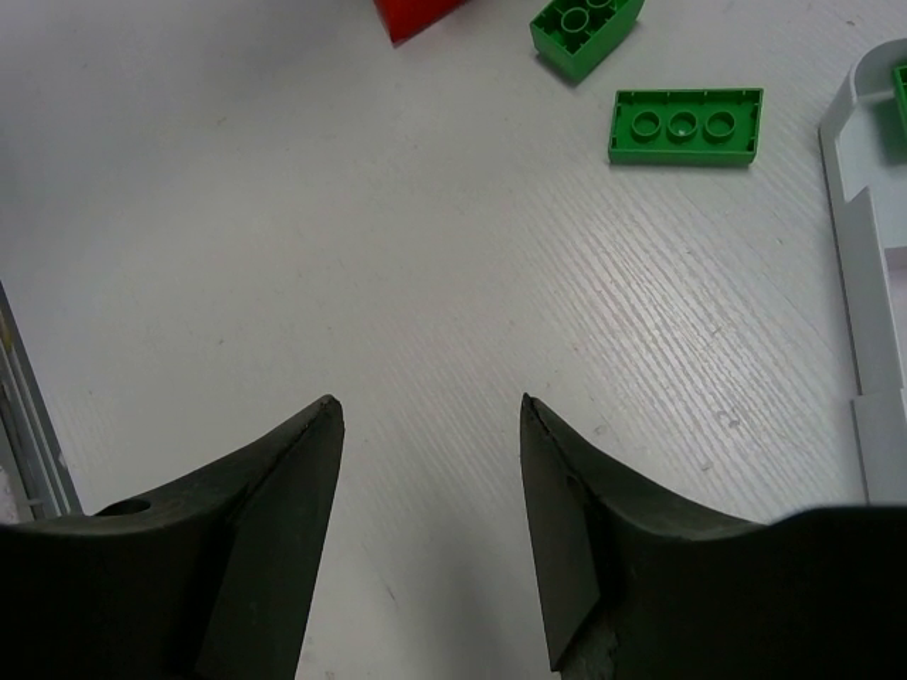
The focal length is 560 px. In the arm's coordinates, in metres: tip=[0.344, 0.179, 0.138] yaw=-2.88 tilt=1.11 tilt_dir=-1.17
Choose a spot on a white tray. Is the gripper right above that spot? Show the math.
White tray: at (851, 213)
Going straight down, the gripper lands at: (513, 433)
Gap right in the picture ≈ 0.143 m
Gap up in the picture ≈ 0.085 m
Picture right, in the arm's axes = (cos(yaw), sin(yaw)) = (cos(-2.88), sin(-2.88)) = (-0.966, -0.259)
Picture up, in the arm's axes = (-sin(yaw), cos(yaw)) = (0.259, -0.966)
Move = gap right · picture right + gap up · picture up = 0.143 · (-0.966, -0.259) + 0.085 · (0.259, -0.966) = (-0.116, -0.119) m
New position = tip + move = (0.344, 0.179) + (-0.116, -0.119) = (0.228, 0.060) m
Distance to move = √((-0.116)² + (-0.119)²) = 0.166 m
Lined up (within 0.02 m)? 0.166 ≥ 0.02, so no
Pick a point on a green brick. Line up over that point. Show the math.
Green brick: at (584, 31)
Going straight down, the gripper lands at: (513, 433)
Gap right in the picture ≈ 0.043 m
Gap up in the picture ≈ 0.191 m
Picture right, in the arm's axes = (cos(yaw), sin(yaw)) = (cos(-2.88), sin(-2.88)) = (-0.966, -0.259)
Picture up, in the arm's axes = (-sin(yaw), cos(yaw)) = (0.259, -0.966)
Move = gap right · picture right + gap up · picture up = 0.043 · (-0.966, -0.259) + 0.191 · (0.259, -0.966) = (0.008, -0.196) m
New position = tip + move = (0.344, 0.179) + (0.008, -0.196) = (0.352, -0.017) m
Distance to move = √(0.008² + (-0.196)²) = 0.196 m
Lined up before the move (within 0.02 m)? 0.196 ≥ 0.02, so no
